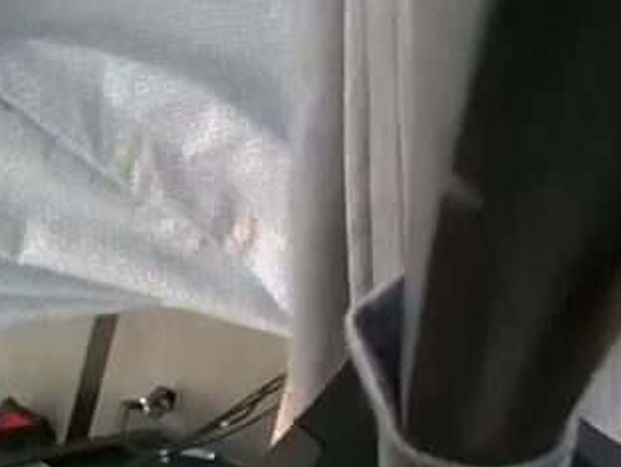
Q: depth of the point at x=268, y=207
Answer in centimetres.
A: 40.4 cm.
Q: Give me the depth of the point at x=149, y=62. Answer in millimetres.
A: 345 mm.
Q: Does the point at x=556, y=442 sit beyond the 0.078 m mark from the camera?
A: No.
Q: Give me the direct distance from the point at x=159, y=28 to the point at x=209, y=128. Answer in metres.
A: 0.057 m.
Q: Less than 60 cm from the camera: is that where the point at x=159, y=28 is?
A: Yes.
